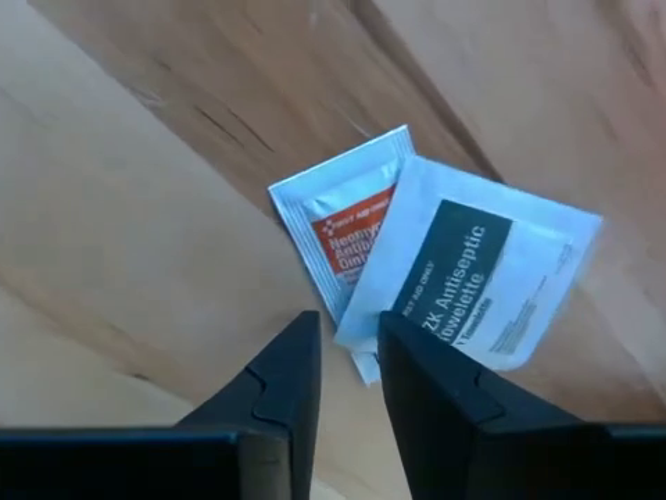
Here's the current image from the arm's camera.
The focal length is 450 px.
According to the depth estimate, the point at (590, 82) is 10.6 cm from the camera.
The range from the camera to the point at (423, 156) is 10.7 cm.
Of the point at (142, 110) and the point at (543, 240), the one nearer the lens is the point at (142, 110).
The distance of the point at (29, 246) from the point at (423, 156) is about 9.3 cm.
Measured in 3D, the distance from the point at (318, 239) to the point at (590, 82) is 7.2 cm.
